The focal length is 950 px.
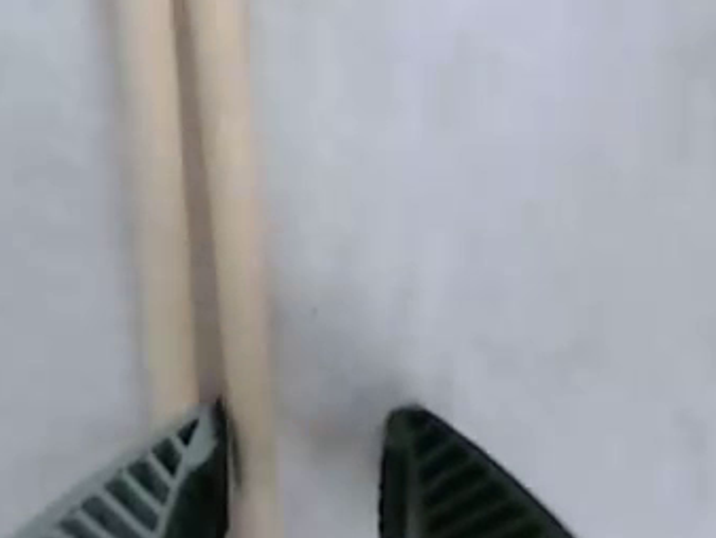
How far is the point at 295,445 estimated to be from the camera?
5.80 inches

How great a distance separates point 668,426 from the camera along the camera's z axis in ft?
0.486

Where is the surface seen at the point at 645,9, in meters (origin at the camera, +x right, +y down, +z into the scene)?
(0.037, -0.033, 0.127)

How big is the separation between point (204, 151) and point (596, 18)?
0.055 m

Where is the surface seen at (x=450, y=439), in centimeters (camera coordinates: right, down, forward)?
(1.1, 2.1, 12.0)

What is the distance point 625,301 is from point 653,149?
0.073 ft

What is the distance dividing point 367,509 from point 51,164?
7.2 centimetres

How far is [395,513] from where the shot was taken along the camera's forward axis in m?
0.123

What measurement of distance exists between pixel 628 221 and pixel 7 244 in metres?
0.088

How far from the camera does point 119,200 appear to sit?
0.133 metres

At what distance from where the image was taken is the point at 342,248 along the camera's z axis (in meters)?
0.136

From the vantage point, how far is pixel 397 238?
0.447ft

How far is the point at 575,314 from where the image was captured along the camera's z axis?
0.464ft

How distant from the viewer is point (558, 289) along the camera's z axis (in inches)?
5.50

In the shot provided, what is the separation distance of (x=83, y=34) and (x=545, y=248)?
0.070 m

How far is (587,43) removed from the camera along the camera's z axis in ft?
0.420

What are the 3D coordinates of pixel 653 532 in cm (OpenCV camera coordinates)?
(4.6, 4.1, 15.5)

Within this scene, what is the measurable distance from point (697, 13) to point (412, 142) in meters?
0.040
